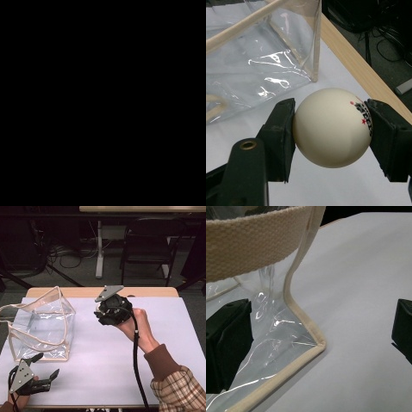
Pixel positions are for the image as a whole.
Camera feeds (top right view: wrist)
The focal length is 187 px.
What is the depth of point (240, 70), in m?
0.363
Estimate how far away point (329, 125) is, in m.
0.077
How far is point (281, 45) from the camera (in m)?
0.427
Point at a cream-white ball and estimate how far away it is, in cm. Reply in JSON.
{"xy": [331, 128], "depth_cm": 7.7}
